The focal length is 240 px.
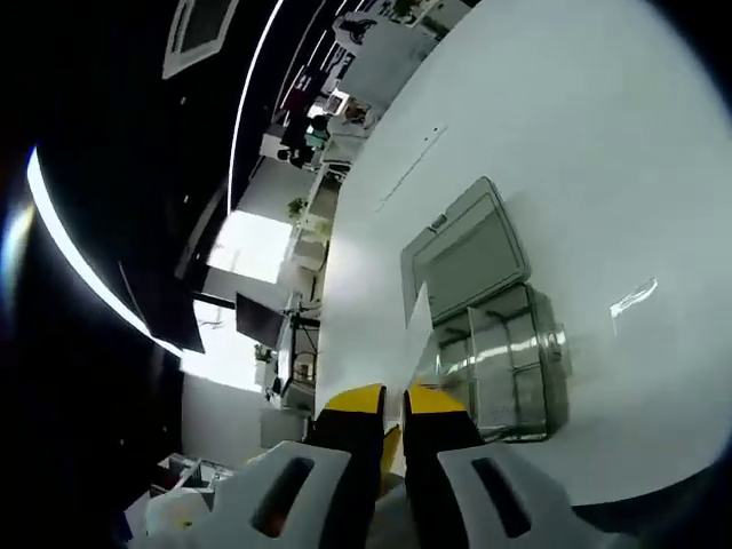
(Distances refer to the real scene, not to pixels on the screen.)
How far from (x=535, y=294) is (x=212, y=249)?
17.698ft

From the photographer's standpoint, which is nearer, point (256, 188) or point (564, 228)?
point (564, 228)

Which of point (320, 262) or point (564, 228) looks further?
point (320, 262)

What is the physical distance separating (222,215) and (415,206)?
5436 millimetres

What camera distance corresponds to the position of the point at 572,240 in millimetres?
160

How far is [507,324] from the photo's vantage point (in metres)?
0.205

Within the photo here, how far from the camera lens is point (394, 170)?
1.927ft

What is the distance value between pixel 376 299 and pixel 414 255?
0.192 metres

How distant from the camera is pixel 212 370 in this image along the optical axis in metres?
3.253

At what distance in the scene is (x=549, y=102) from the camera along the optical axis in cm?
18.2

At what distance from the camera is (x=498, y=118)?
0.876 feet

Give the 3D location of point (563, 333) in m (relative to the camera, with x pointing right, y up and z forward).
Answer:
(0.143, -0.044, 0.152)

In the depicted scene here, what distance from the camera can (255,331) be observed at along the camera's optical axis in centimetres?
98.0

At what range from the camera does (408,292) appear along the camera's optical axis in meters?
0.305

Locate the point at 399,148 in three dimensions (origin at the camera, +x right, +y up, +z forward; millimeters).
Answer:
(39, 359, 595)

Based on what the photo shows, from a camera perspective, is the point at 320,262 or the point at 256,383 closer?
the point at 256,383

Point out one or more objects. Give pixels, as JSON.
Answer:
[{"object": "clear fixture", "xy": [510, 355]}, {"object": "white table", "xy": [572, 137]}]
